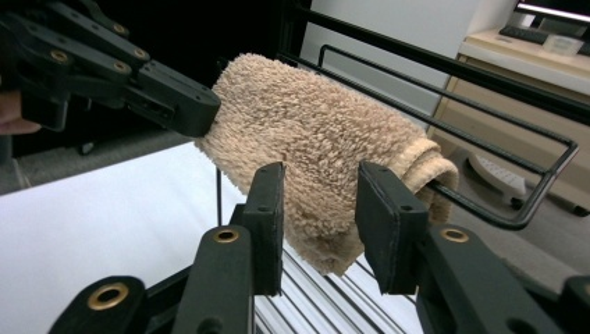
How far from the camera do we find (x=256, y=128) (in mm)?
153

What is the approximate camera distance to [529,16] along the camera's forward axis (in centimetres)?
133.4

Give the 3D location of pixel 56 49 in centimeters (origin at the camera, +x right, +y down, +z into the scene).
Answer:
(-10.3, -5.1, 13.0)

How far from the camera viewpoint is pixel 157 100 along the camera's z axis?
0.495 ft

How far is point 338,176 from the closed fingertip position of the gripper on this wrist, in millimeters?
21

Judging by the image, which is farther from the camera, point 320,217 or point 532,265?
point 532,265

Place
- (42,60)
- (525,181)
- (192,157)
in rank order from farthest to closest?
(525,181) → (192,157) → (42,60)

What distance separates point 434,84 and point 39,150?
5.809ft

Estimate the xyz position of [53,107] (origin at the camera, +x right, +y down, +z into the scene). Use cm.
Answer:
(-10.7, -2.6, 13.3)

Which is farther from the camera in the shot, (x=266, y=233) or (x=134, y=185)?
(x=134, y=185)

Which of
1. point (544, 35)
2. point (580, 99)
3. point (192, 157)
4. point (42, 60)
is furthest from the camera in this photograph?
point (544, 35)

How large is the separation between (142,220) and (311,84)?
1.182 ft

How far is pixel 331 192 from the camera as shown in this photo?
131mm

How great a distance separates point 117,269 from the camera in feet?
1.16

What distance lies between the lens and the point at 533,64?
97.8 centimetres

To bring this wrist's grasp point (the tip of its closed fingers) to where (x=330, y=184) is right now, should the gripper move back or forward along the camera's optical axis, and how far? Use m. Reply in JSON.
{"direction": "forward", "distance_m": 0.019}

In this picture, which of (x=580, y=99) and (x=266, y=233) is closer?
(x=266, y=233)

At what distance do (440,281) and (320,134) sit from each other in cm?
8.7

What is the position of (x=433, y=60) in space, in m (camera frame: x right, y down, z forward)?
(0.433, -0.331, 0.938)

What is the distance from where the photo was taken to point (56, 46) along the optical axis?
0.427 feet

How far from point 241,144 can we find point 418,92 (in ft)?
4.35

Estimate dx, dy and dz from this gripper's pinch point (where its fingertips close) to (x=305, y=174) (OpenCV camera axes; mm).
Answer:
(-4, -3, 24)

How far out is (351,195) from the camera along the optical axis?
0.405 ft

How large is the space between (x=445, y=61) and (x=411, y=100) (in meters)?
0.45

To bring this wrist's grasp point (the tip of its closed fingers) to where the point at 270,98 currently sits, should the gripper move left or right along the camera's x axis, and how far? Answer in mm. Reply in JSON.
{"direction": "left", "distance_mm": 21}

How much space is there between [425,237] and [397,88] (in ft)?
4.70

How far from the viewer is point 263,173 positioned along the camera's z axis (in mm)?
94
